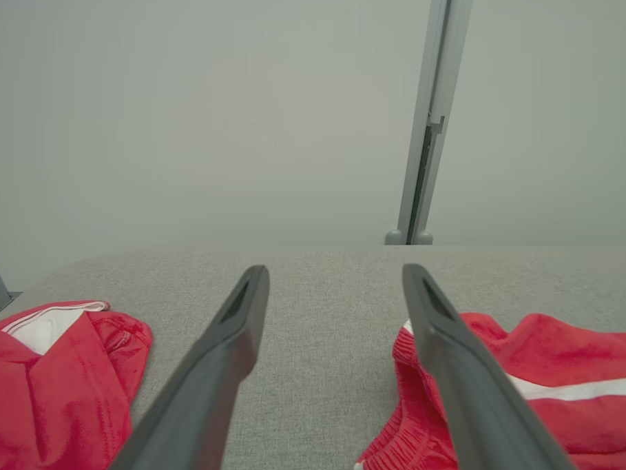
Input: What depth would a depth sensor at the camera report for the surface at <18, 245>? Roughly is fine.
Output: ~32 inches
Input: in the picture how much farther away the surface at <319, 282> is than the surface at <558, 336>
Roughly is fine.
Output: ~6 inches
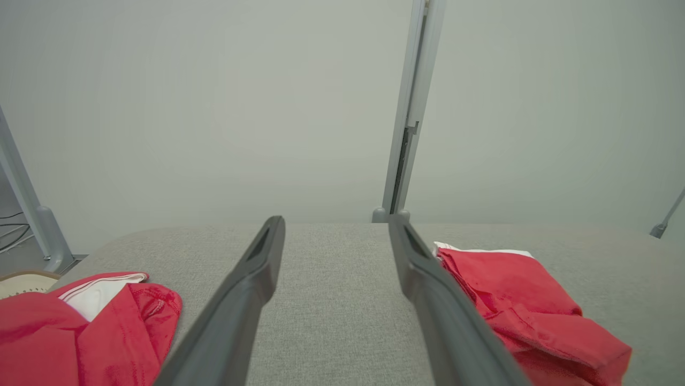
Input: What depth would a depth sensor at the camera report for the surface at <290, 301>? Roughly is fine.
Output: ~11 inches
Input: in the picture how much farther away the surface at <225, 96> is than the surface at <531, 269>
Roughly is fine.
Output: ~14 inches
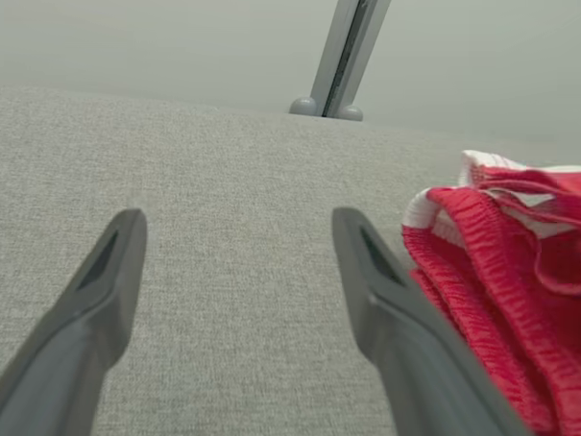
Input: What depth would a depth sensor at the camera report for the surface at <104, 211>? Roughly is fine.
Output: ~9 inches
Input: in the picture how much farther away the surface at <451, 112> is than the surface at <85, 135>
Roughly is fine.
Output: ~19 inches
